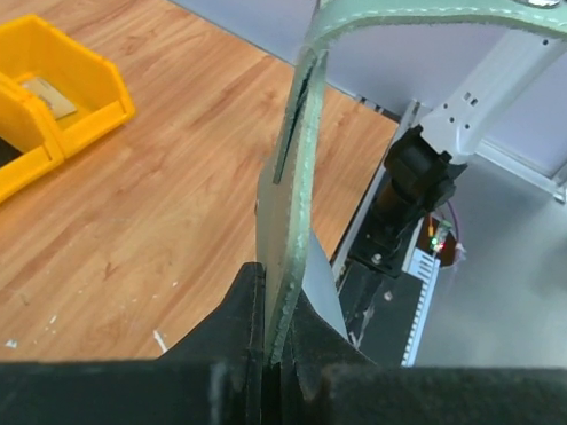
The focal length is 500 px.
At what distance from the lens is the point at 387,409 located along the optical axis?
0.104 feet

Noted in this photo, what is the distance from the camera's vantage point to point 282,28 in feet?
3.023

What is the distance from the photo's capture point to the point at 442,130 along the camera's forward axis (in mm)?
568

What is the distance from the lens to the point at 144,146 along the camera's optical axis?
2.127 ft

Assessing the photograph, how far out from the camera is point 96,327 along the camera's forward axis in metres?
0.481

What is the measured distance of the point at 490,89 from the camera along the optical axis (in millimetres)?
529

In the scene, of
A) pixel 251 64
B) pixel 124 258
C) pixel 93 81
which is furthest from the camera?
pixel 251 64

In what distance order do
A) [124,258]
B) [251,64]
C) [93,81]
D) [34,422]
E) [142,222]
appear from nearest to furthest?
[34,422]
[124,258]
[142,222]
[93,81]
[251,64]

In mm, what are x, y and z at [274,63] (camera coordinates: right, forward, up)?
(-16, 855, 257)

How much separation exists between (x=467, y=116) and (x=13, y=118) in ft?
1.666

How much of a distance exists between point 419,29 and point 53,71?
1.886 ft

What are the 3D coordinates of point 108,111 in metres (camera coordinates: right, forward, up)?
(-0.217, 0.608, 0.125)

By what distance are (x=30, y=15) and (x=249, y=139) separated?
324 mm

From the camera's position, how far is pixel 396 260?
64.5 cm

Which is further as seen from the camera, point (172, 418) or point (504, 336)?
point (504, 336)

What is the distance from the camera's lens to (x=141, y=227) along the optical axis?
56.8cm

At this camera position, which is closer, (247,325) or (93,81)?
(247,325)

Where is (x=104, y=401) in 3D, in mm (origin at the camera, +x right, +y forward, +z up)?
(-12, 32, -12)

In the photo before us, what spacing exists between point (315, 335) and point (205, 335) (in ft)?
0.066

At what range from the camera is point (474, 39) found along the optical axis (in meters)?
0.805

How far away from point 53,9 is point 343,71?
0.504 meters

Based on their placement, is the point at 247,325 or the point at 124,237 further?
the point at 124,237

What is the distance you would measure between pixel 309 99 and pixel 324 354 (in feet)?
0.173
